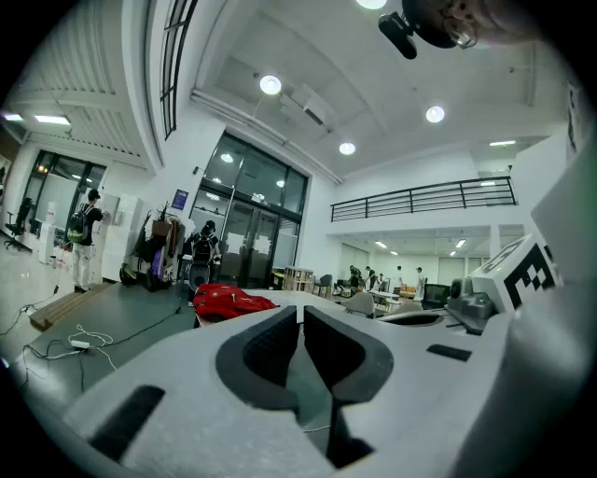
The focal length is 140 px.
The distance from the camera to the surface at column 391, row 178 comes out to 406 cm.
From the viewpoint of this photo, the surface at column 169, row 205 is 241 cm away.
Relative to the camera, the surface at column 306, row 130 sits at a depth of 375 cm.
